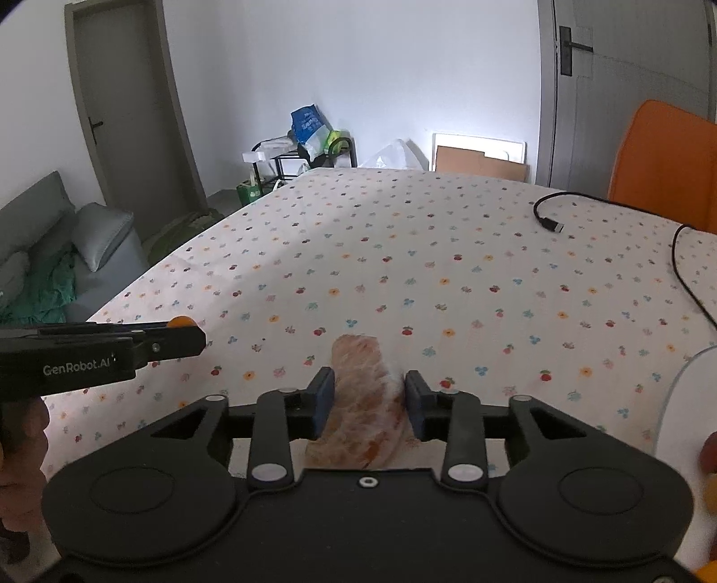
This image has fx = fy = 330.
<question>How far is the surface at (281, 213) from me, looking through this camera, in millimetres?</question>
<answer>383</answer>
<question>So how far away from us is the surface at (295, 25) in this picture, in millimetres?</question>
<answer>1430</answer>
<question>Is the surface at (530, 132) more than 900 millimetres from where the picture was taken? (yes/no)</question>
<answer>Yes</answer>
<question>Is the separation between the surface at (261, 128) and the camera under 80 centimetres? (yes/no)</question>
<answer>No</answer>
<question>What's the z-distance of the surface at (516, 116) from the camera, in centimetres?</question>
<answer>128.0</answer>
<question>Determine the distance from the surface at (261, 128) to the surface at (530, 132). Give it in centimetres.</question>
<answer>169.3</answer>
